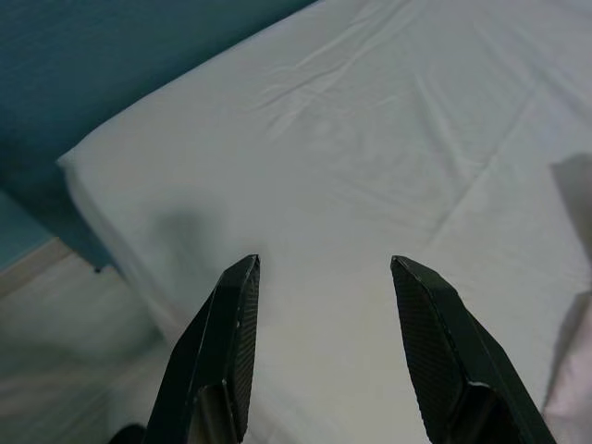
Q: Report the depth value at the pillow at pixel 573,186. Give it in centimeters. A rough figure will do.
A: 45
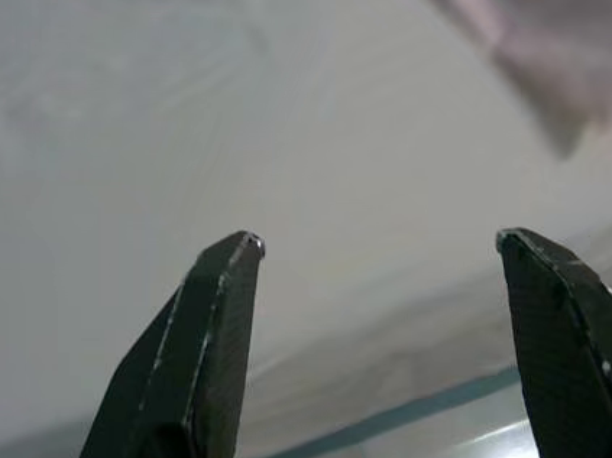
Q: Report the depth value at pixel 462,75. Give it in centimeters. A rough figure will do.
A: 44
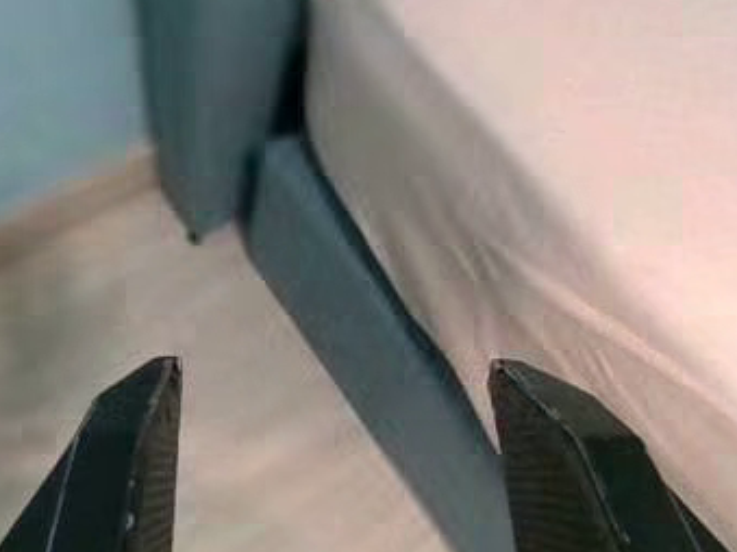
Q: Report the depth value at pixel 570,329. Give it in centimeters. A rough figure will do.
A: 47
